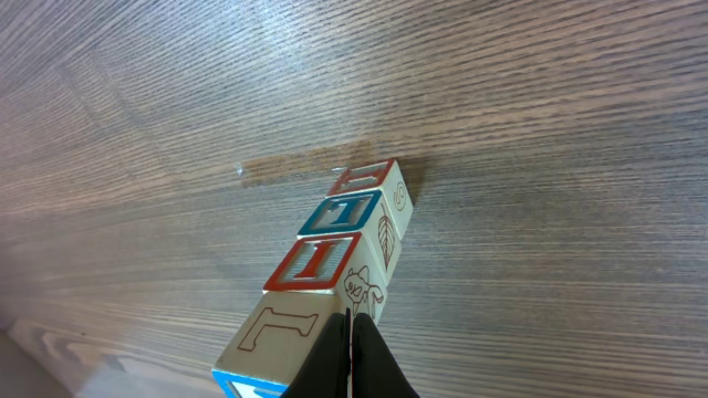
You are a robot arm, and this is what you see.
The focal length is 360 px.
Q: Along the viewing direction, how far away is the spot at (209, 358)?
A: Depth: 0.384 m.
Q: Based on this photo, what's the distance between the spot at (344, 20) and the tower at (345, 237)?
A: 0.093 m
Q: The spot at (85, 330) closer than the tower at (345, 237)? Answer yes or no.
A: no
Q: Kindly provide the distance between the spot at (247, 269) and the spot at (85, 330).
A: The distance is about 0.356 m.
